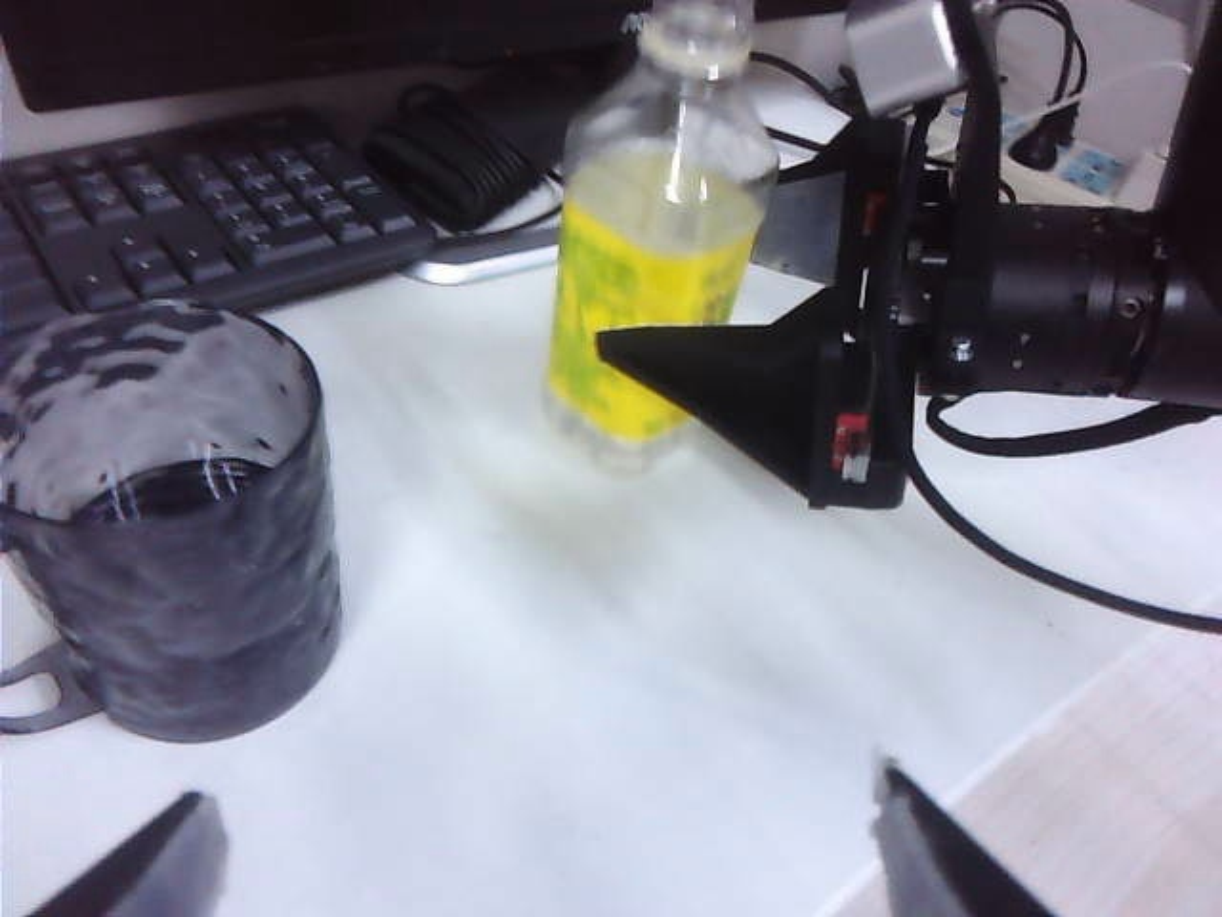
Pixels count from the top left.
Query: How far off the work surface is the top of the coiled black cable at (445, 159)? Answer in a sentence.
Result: It reaches 1.5 inches.
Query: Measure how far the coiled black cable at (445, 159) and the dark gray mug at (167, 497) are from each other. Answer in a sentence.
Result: My estimate is 9.4 inches.
